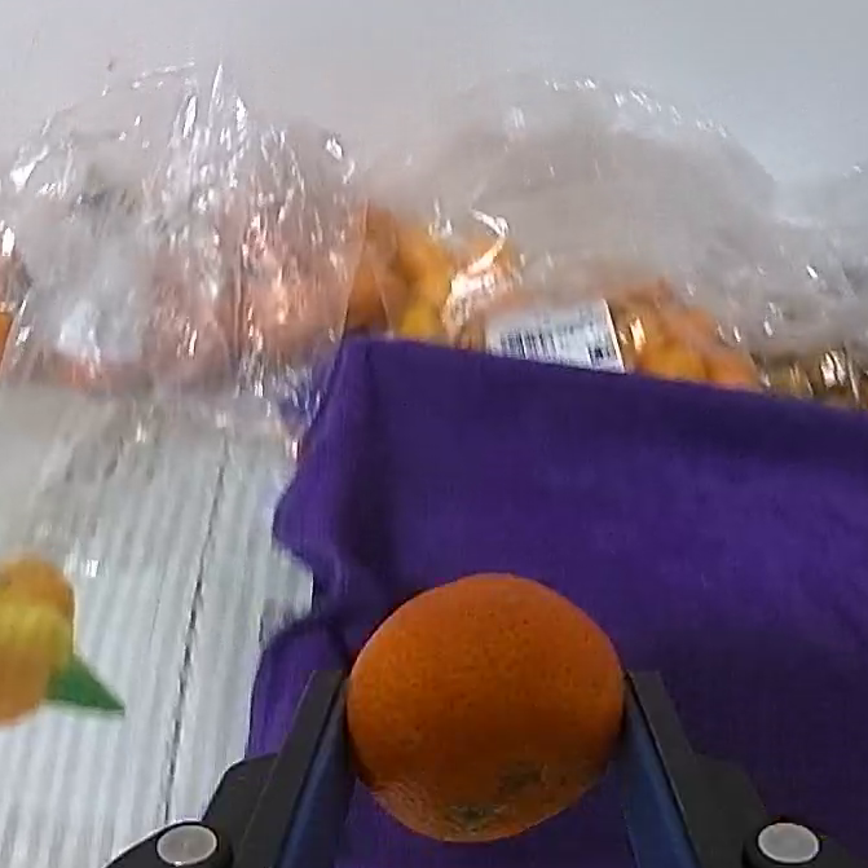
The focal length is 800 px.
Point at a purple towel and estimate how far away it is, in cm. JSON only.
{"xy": [853, 607], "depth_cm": 30.5}
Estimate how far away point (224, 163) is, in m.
0.294
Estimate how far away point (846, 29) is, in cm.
33.4
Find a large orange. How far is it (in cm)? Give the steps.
Position in the image: (485, 700)
Opposite edges: (352, 751), (619, 663)
Span in the image = √((619 − 352)² + (751 − 663)²) = 281 px
Physical span ≈ 3.9 cm
Depth = focal length × physical span / span in the image = 800 × 3.9 / 281 = 11.1 cm
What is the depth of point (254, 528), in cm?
28.1
